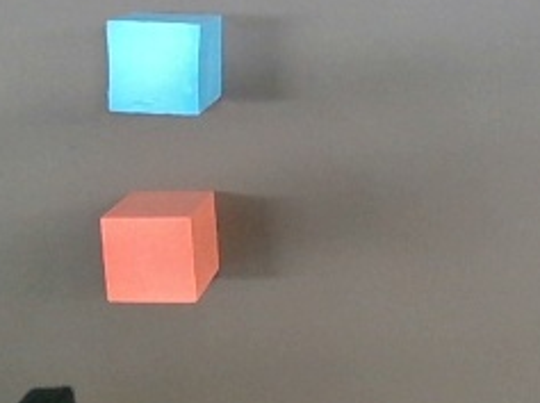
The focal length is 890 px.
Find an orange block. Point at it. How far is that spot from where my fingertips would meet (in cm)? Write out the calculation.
Where the fingertips would meet: at (339, 397), depth ≈ 16.4 cm
Orange block: at (160, 242), depth ≈ 58.6 cm
Ahead = object depth - fingertip depth = 58.6 - 16.4 = 42.2 cm
Right of the fingertips ≈ -14.6 cm
Down from the fingertips ≈ 5.1 cm
Straight-line distance = √(ahead² + right² + down²) = √(42.2² + (-14.6)² + 5.1²) = 44.9 cm
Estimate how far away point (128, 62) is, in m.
0.56
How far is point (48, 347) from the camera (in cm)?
66.9
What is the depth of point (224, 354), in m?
0.66
